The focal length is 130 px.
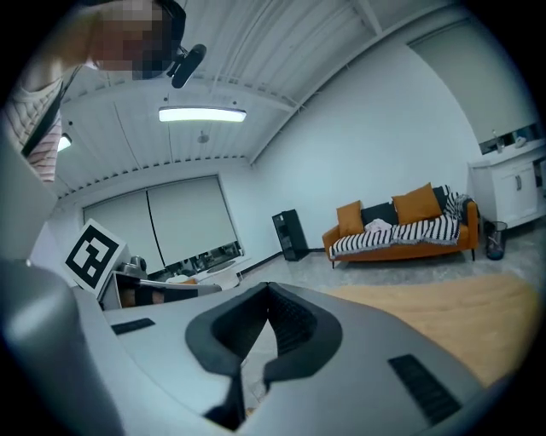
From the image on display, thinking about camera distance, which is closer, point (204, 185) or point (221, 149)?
point (221, 149)

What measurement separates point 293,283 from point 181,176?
311.6cm

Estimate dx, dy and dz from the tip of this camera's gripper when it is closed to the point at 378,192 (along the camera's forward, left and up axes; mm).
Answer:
(1322, -1497, 457)

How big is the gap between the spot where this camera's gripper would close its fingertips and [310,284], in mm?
1702

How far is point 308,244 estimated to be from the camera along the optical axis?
2729 mm

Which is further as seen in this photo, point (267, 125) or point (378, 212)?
point (267, 125)

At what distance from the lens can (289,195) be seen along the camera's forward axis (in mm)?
2770

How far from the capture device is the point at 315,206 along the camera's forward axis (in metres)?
2.342

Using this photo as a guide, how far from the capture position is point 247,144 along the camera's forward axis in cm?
281.7

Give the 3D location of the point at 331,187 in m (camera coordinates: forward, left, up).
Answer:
(1.986, -1.040, 0.563)

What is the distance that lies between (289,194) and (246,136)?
1.611 meters

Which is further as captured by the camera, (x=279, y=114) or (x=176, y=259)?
(x=176, y=259)

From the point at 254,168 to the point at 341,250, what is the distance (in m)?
3.051

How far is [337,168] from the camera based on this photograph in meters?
1.799

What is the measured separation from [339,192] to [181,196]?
322.5cm

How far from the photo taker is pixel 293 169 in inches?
97.24

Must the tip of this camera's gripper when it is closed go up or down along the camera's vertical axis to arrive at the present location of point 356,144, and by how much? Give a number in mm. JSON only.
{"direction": "up", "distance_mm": 1147}

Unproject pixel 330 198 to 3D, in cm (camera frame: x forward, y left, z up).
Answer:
(205.5, -104.9, 38.7)

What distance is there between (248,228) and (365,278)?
100.69 inches

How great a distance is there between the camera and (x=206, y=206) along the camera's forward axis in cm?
291.0

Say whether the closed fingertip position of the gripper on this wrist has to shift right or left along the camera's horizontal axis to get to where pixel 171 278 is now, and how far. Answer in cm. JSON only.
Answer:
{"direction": "left", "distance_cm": 183.6}

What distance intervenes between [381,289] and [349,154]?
1853mm

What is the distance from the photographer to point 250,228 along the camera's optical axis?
316.1 centimetres

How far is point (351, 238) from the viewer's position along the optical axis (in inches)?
57.10

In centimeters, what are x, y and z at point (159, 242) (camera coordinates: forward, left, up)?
(224.9, 232.6, -43.9)

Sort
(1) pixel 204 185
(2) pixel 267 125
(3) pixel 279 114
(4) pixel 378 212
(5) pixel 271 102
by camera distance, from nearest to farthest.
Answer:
1. (4) pixel 378 212
2. (5) pixel 271 102
3. (3) pixel 279 114
4. (2) pixel 267 125
5. (1) pixel 204 185

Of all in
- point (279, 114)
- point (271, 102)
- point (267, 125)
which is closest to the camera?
point (271, 102)
